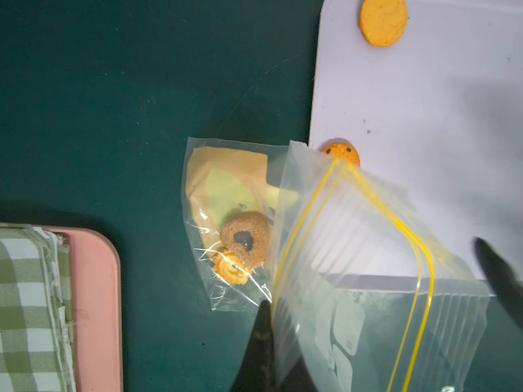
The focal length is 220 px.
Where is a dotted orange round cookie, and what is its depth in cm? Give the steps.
Pixel: (383, 14)
Edges: (359, 23), (406, 23)
Span in pixels = 406 - 359 = 47 px
Actual span ~ 4.1 cm
Distance = focal length * actual span / span in pixels = 220 * 4.1 / 47 = 19.2 cm
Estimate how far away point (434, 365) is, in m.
0.260
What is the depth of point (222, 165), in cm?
20.2
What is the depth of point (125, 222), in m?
0.217
